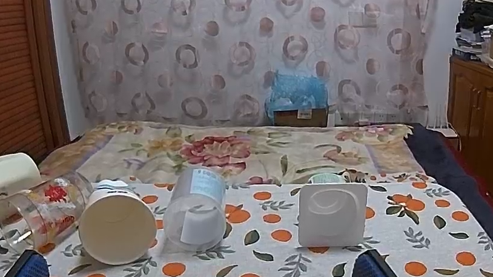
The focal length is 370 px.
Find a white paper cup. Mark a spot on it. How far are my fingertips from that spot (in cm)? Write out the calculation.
Where the fingertips would meet: pixel (203, 253), depth ≈ 12.9 cm
White paper cup: pixel (116, 227), depth ≈ 32.5 cm
Ahead = object depth − fingertip depth = 32.5 − 12.9 = 19.6 cm
Right of the fingertips ≈ -7.6 cm
Down from the fingertips ≈ 3.2 cm
Total distance = √(ahead² + right² + down²) = √(19.6² + (-7.6)² + 3.2²) = 21.3 cm
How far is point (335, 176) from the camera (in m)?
1.056
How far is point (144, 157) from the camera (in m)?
1.329
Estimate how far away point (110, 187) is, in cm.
37.0
